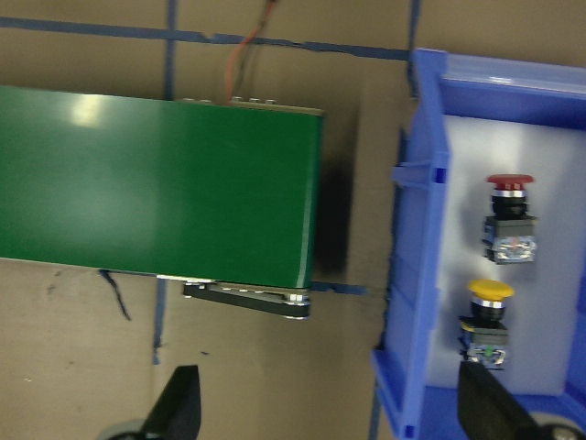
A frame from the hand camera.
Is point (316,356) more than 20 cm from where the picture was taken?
Yes.
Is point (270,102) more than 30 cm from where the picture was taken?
Yes.
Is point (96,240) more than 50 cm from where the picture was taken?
No.
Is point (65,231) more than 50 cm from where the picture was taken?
No.
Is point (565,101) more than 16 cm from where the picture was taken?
Yes.
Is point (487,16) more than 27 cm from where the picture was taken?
Yes.
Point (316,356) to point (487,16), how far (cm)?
Approx. 38.3 cm.
